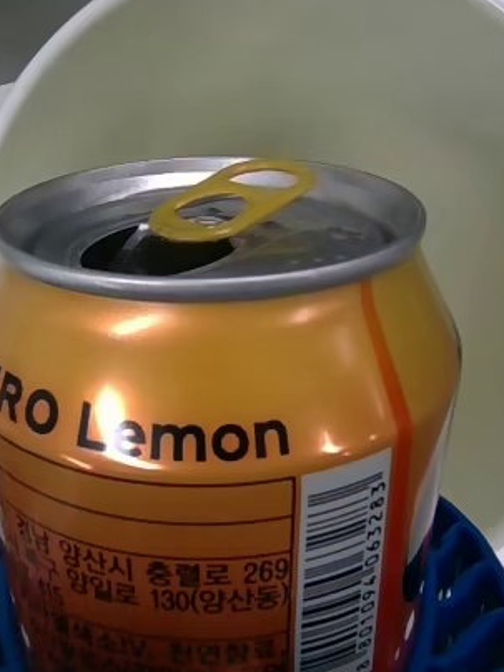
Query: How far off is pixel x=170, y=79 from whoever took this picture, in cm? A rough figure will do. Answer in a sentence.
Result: Pixel x=170, y=79 sits 26 cm from the camera.
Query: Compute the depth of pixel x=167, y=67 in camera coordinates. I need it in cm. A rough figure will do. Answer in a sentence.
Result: The estimated depth of pixel x=167, y=67 from the camera is 25 cm.
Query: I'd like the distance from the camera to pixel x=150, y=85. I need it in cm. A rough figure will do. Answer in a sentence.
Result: Pixel x=150, y=85 lies at roughly 26 cm from the camera.
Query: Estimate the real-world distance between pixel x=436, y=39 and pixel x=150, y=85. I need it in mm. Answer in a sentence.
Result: The direct distance between pixel x=436, y=39 and pixel x=150, y=85 works out to 112 mm.
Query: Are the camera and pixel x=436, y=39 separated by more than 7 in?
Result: Yes
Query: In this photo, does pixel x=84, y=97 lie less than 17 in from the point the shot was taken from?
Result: Yes
